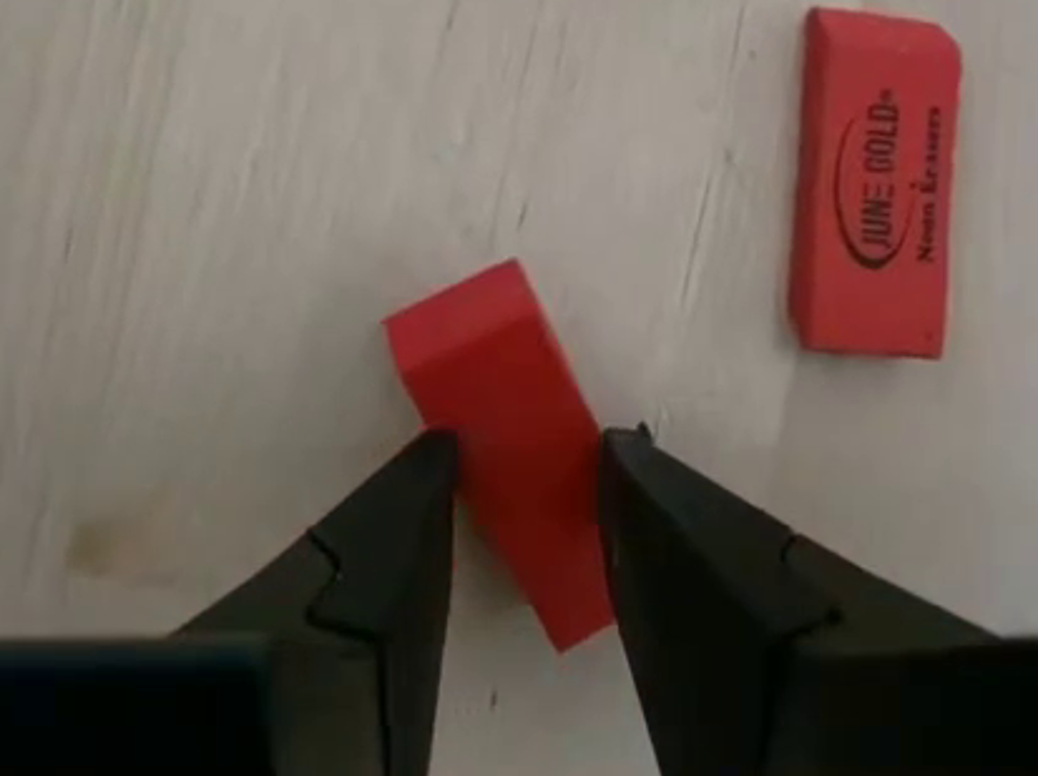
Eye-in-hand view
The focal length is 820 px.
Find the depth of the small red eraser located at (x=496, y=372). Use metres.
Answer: The camera is 0.097 metres from the small red eraser located at (x=496, y=372).
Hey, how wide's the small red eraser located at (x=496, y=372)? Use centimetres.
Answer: I'd put it at 1.8 centimetres.
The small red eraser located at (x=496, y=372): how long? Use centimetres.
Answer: I'd guess 4.7 centimetres.
